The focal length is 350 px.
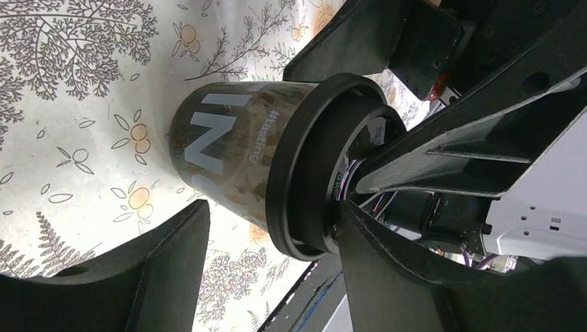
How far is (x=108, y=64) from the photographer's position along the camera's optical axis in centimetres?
16.1

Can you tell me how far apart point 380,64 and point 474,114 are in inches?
4.28

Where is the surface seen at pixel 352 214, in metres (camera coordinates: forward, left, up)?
(0.124, -0.020, -0.017)

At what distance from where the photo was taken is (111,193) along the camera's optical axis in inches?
6.98

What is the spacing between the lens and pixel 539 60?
130 mm

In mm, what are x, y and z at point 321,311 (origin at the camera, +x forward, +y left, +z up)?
(455, -36, -185)

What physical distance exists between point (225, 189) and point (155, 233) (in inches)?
2.35

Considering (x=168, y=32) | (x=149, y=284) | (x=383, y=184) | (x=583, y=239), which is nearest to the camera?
(x=149, y=284)

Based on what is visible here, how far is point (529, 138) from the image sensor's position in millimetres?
159

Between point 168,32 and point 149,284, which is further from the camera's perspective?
point 168,32

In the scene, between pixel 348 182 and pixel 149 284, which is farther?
pixel 348 182

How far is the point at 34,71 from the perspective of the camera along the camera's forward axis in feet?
0.45

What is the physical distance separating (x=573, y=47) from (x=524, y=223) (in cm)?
36.6

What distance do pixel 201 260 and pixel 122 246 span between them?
43 millimetres

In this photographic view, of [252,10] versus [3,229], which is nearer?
[3,229]

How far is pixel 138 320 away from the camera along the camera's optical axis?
0.239 ft

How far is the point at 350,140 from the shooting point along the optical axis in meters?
0.14

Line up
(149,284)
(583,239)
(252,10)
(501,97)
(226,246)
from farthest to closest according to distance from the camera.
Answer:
1. (583,239)
2. (226,246)
3. (252,10)
4. (501,97)
5. (149,284)

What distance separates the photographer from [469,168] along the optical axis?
0.585 ft

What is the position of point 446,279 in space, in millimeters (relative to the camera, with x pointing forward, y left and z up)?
(66, -28, -21)

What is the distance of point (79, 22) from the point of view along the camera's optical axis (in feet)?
0.48

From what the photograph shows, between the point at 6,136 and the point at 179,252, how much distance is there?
0.09m

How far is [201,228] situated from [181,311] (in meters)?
0.03
